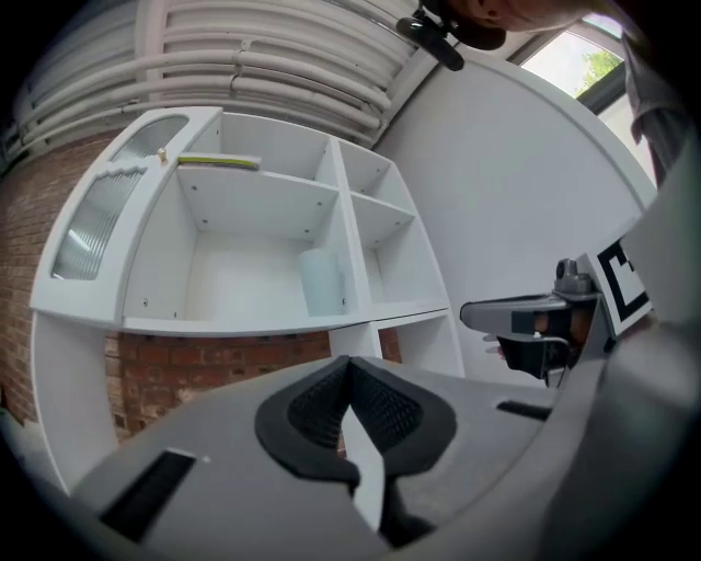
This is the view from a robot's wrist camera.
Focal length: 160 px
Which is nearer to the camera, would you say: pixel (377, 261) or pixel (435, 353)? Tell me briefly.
Pixel (435, 353) is nearer.
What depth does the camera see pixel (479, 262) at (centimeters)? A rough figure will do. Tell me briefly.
Roughly 62 centimeters from the viewpoint.
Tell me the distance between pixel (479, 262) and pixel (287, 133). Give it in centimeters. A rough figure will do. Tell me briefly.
That's roughly 91 centimeters.
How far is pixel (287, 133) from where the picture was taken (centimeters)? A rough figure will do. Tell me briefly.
43 centimeters or so.
